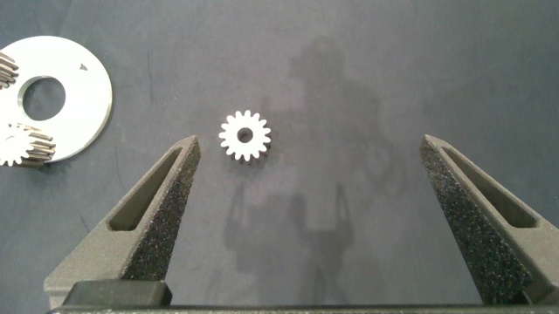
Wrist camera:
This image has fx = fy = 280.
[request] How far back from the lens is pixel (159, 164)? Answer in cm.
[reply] 10 cm
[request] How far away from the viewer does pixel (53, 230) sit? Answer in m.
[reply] 0.29 m
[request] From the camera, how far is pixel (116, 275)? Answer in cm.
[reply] 6 cm
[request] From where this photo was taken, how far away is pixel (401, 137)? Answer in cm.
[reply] 31 cm
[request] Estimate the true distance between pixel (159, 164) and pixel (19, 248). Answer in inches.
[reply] 12 in
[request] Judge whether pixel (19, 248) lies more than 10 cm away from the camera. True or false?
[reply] true
